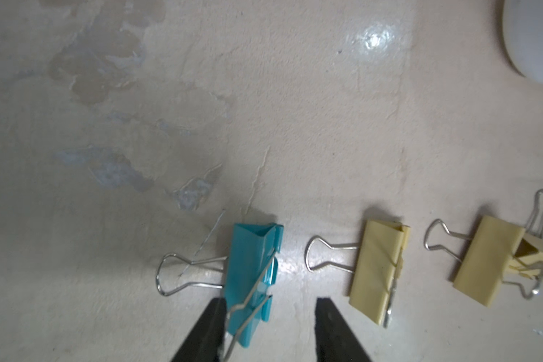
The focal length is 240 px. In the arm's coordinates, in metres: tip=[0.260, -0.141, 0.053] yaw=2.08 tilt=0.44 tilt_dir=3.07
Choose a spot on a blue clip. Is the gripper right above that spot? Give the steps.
Blue clip: at (256, 241)
Going straight down, the gripper lands at: (262, 285)
Gap right in the image ≈ -0.003 m
Gap up in the image ≈ 0.020 m
Image right, in the arm's axes = (cos(yaw), sin(yaw)) = (cos(2.08), sin(2.08)) = (-0.487, 0.873)
Image up, in the arm's axes = (-sin(yaw), cos(yaw)) = (-0.873, -0.487)
Move = gap right * image right + gap up * image up = -0.003 * (-0.487, 0.873) + 0.020 * (-0.873, -0.487) = (-0.016, -0.012) m
New position = tip + move = (0.260, -0.141) + (-0.016, -0.012) = (0.244, -0.153) m
Length of the move = sqrt((-0.016)^2 + (-0.012)^2) = 0.02000 m
Lined up (within 0.02 m)? 0.02000 >= 0.02, so no
